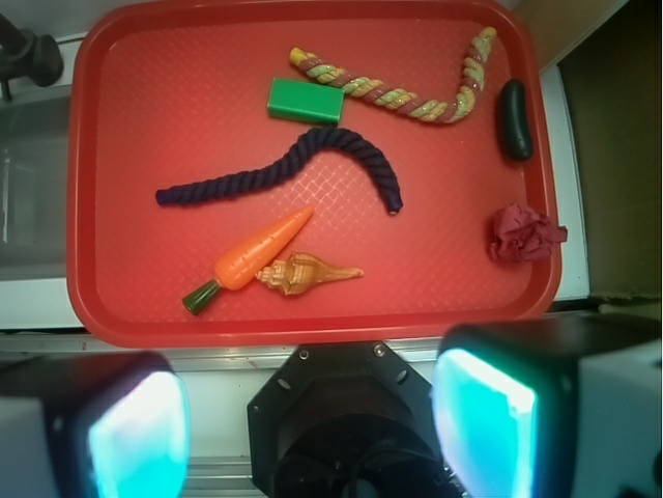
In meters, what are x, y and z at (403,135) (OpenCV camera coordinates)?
(0.077, -0.104, 0.296)

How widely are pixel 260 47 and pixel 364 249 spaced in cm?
20.4

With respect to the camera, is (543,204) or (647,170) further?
(543,204)

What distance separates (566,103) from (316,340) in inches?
12.56

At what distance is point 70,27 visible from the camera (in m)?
0.29

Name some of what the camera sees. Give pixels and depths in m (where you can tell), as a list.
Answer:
- red paper [523, 233]: 0.260 m
- tray [105, 208]: 0.288 m
- grey tap [25, 46]: 0.264 m
- striped rope [398, 92]
- dark green pickle [515, 119]: 0.282 m
- carrot [249, 260]: 0.265 m

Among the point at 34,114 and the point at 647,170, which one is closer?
the point at 647,170

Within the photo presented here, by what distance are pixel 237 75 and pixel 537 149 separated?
27.1 centimetres

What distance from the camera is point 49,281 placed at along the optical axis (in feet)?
0.94

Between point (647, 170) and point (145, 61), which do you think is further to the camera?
point (145, 61)

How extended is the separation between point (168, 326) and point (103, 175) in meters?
0.14

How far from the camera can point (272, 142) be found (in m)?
0.29

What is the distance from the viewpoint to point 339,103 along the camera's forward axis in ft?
0.94

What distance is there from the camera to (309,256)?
271 mm

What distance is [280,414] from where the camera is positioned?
256mm

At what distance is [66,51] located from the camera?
300 millimetres

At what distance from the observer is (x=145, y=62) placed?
0.30 m

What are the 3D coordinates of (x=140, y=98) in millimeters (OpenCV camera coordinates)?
(-156, -139, 294)
